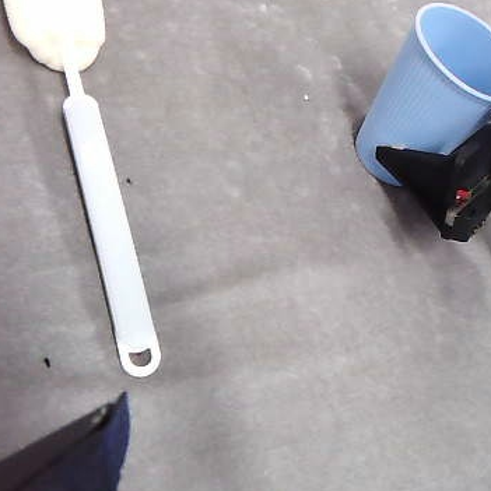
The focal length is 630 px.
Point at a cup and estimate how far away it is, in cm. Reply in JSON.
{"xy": [446, 79], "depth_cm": 35.8}
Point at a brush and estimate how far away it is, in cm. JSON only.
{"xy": [102, 216], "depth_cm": 33.3}
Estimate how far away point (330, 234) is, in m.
0.42
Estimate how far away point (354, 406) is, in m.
0.36
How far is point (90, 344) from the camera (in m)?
0.31
